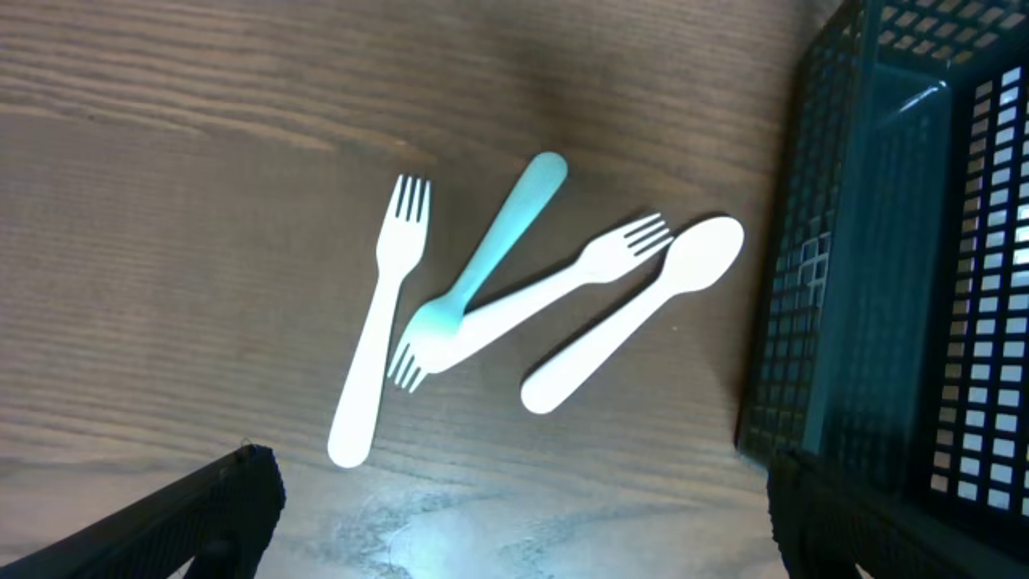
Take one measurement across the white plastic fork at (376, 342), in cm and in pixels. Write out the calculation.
Actual span ≈ 16.6 cm
Edge pixels: (345, 467), (417, 179)
Apparent span = √((417 - 345)² + (467 - 179)²) = 297 px
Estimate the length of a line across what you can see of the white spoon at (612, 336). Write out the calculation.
Actual span ≈ 16.3 cm
Edge pixels: (534, 411), (737, 220)
Apparent span = √((737 - 534)² + (411 - 220)²) = 279 px
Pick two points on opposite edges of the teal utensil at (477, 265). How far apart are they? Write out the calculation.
Actual span ≈ 16.2 cm
Edge pixels: (394, 380), (559, 154)
Apparent span = √((559 - 394)² + (380 - 154)²) = 280 px
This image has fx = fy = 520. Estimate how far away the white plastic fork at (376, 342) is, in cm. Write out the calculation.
Distance from the camera = focal length · actual span / apparent span = 520 · 16.6 / 297 = 29.1 cm
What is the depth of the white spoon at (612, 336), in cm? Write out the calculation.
Distance from the camera = focal length · actual span / apparent span = 520 · 16.3 / 279 = 30.4 cm
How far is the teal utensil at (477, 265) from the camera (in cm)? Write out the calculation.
Distance from the camera = focal length · actual span / apparent span = 520 · 16.2 / 280 = 30.1 cm
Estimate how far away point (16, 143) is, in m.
0.294
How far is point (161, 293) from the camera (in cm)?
28.8
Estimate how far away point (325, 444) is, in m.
0.284
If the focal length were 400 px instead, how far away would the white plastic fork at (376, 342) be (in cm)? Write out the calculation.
Distance from the camera = focal length · actual span / apparent span = 400 · 16.6 / 297 = 22.4 cm
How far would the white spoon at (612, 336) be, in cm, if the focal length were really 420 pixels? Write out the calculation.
Distance from the camera = focal length · actual span / apparent span = 420 · 16.3 / 279 = 24.5 cm
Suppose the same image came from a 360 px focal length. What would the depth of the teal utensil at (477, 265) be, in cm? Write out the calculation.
Distance from the camera = focal length · actual span / apparent span = 360 · 16.2 / 280 = 20.8 cm
